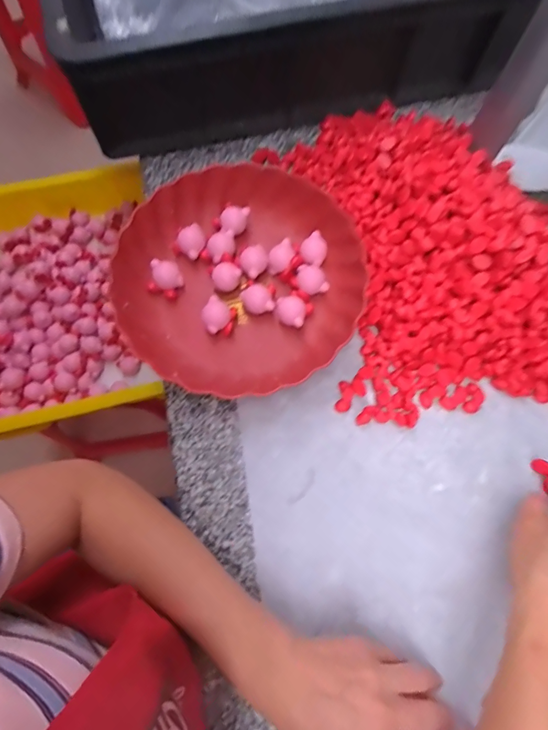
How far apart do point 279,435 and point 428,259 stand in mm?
227

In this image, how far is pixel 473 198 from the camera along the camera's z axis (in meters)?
0.374

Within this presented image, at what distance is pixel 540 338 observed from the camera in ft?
1.216

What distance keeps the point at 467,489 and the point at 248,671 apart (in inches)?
9.58

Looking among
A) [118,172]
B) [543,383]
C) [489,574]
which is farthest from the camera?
[118,172]

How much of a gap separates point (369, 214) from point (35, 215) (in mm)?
615

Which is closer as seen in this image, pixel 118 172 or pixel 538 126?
pixel 538 126

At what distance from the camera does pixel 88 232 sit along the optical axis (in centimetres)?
71.1

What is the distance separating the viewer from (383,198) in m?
0.421

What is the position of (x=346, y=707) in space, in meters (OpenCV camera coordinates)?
(0.048, 0.230, 0.258)

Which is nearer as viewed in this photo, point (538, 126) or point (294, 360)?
point (294, 360)

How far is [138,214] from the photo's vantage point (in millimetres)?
397

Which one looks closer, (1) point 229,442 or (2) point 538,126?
(1) point 229,442

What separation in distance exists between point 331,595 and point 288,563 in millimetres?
45

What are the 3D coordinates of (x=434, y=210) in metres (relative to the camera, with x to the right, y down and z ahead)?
(0.156, -0.150, 0.375)

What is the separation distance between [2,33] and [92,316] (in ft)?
5.095

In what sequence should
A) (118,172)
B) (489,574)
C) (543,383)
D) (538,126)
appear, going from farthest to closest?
(118,172)
(538,126)
(543,383)
(489,574)

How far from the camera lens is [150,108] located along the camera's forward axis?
0.414m

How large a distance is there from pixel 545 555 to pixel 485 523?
0.073 metres

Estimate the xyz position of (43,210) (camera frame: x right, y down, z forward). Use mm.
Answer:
(-426, -286, 715)

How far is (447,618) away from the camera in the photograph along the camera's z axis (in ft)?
1.087

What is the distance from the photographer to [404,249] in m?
0.387

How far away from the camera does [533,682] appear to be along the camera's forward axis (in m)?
0.244
